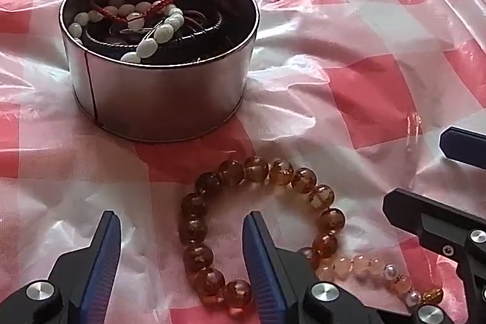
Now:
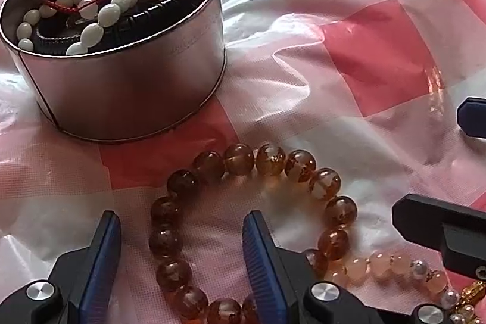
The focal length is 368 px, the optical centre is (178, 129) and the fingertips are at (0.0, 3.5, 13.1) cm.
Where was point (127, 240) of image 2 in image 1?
[159, 228]
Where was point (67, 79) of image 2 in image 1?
[120, 82]
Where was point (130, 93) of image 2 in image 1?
[172, 103]
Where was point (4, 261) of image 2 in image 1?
[49, 235]
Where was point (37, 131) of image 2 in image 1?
[77, 123]
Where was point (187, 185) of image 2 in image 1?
[214, 184]
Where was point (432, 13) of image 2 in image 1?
[421, 70]
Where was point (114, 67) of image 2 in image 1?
[164, 79]
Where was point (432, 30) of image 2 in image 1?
[418, 84]
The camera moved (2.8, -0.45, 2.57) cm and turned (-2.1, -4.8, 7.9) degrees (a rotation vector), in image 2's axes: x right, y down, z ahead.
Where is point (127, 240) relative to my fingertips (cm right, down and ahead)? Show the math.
Same point in image 1: (159, 228)
Lens distortion: small
With the camera's turn undone = (159, 228) rotated by (2.1, 4.8, -7.9) degrees = (203, 213)
Disparity in x = 203 - 127 = 76 px
Pixels from centre = 203 - 178 = 25 px
Depth = (focal length · move right - pixels from centre · move ahead) / disparity = (368 · 2.8 - 25 · 2.57) / 76 = (1030.4 - 64.25) / 76 = 966.15 / 76 = 12.7 cm
Right of the camera ≈ -1.8 cm
Down from the camera ≈ 4.0 cm
From the fingertips = (right, down, depth) - fingertips = (-1.8, 4.0, 12.7) - (0.0, 3.5, 13.1) = (-1.8, 0.5, -0.4) cm
Between the fingers? yes
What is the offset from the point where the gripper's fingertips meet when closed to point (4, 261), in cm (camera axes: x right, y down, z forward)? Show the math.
Same point in image 1: (49, 235)
Lens distortion: too large to triangulate
Estimated depth ≈ 11.3 cm
Right of the camera ≈ -6.1 cm
Down from the camera ≈ 4.6 cm
From the fingertips = (right, down, depth) - fingertips = (-6.1, 4.6, 11.3) - (0.0, 3.5, 13.1) = (-6.1, 1.1, -1.8) cm
Between the fingers? no
